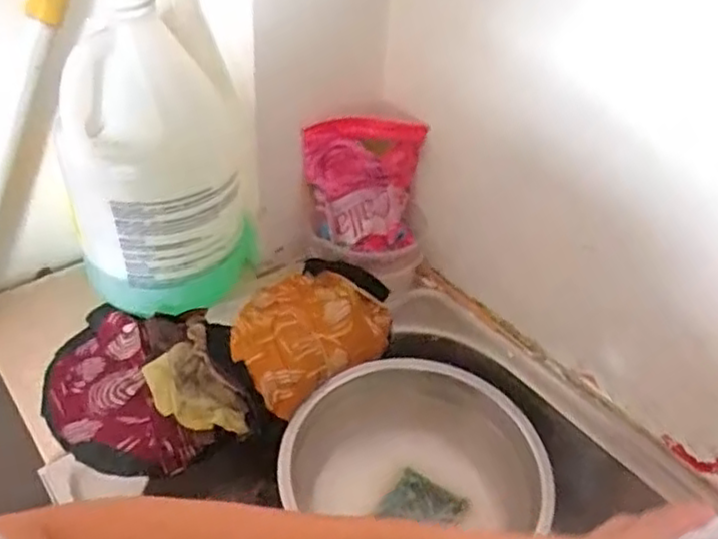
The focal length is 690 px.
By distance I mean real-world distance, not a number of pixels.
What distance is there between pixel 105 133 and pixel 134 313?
6.68 inches

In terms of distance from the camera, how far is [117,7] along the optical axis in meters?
0.481

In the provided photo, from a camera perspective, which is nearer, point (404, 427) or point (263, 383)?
point (263, 383)

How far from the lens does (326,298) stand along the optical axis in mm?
620

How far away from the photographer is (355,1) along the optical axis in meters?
0.559

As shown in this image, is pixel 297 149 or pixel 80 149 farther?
pixel 297 149

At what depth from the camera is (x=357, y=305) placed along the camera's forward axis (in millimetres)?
618

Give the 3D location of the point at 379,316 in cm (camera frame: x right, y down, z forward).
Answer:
(1.8, 4.3, 63.3)

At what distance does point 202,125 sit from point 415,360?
0.893 feet

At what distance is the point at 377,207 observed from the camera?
664mm

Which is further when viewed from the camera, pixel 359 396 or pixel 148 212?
pixel 359 396

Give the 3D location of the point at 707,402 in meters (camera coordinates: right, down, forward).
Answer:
(0.252, 0.096, 0.499)

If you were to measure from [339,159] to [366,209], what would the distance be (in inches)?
2.34

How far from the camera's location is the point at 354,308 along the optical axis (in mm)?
614

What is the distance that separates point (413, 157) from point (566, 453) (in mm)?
295

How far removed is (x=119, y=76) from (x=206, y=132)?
7.5cm

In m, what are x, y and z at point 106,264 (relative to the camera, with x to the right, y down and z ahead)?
(-0.219, -0.004, 0.599)

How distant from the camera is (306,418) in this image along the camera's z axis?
1.917 ft

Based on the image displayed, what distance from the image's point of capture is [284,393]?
0.568m

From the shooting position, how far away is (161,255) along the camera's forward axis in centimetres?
57.6

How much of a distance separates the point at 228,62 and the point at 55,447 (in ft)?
1.081
